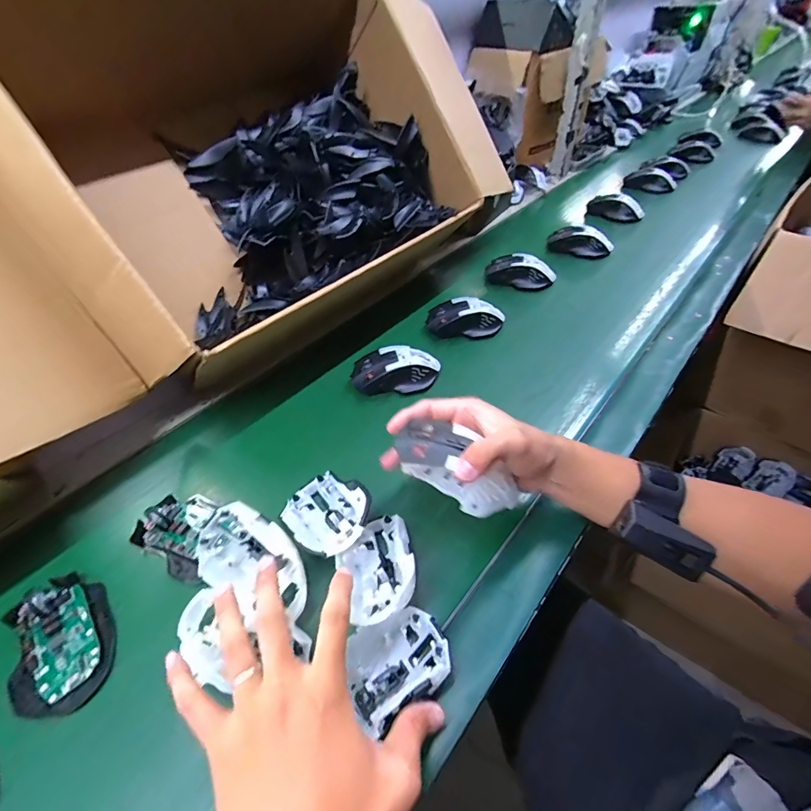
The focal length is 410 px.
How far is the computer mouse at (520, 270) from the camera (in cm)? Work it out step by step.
Edge pixels: (488, 264), (556, 279)
Physical size ~ 12.1 cm
Size in pixels = sqrt((556 - 488)**2 + (279 - 264)**2) = 70 px
Depth = focal length * physical size / size in pixels = 410 * 12.1 / 70 = 70.9 cm
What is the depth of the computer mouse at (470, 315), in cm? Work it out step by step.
Edge pixels: (426, 317), (505, 320)
Physical size ~ 12.1 cm
Size in pixels = sqrt((505 - 426)**2 + (320 - 317)**2) = 79 px
Depth = focal length * physical size / size in pixels = 410 * 12.1 / 79 = 62.8 cm
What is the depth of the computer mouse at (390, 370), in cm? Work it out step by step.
Edge pixels: (352, 372), (440, 370)
Physical size ~ 11.9 cm
Size in pixels = sqrt((440 - 352)**2 + (372 - 370)**2) = 88 px
Depth = focal length * physical size / size in pixels = 410 * 11.9 / 88 = 55.4 cm
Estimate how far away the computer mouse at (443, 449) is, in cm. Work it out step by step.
Edge pixels: (403, 428), (520, 505)
Physical size ~ 11.7 cm
Size in pixels = sqrt((520 - 403)**2 + (505 - 428)**2) = 140 px
Depth = focal length * physical size / size in pixels = 410 * 11.7 / 140 = 34.3 cm
